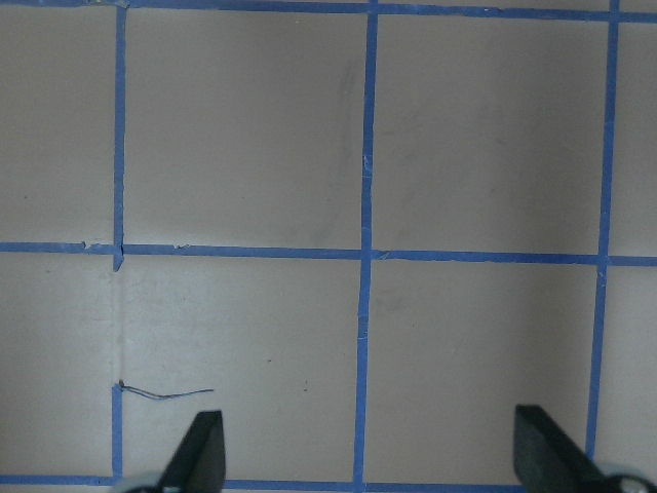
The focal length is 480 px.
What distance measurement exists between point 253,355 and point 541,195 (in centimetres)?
33.1

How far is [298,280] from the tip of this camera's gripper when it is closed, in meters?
0.322

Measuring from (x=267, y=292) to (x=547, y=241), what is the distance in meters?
0.286

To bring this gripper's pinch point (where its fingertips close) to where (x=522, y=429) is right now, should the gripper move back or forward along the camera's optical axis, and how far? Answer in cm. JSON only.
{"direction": "back", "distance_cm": 2.1}

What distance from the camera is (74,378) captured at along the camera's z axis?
482 mm

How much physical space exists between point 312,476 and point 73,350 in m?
0.274

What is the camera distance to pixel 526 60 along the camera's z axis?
468 millimetres

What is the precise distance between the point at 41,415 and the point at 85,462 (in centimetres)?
6.6

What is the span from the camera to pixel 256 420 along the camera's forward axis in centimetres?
48.6

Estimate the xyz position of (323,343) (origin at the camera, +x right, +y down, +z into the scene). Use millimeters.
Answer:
(-7, 98, 482)

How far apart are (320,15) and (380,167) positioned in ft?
0.518

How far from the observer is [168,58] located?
465 mm

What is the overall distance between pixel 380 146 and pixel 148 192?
234 millimetres

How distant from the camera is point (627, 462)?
1.614 ft

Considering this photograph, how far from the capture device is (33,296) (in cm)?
47.7

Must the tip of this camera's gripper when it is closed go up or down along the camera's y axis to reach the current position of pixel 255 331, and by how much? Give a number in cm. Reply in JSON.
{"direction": "down", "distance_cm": 2.8}

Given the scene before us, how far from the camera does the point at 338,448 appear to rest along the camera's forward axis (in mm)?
488

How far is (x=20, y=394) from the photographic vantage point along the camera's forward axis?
482 mm

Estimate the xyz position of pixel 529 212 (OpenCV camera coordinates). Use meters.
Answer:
(0.198, -0.034, 0.477)

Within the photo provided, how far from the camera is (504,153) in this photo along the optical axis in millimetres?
473

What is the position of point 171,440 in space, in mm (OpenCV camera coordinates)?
(-162, 197, 487)

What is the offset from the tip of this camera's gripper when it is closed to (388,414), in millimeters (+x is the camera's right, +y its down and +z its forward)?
(47, 113, 327)
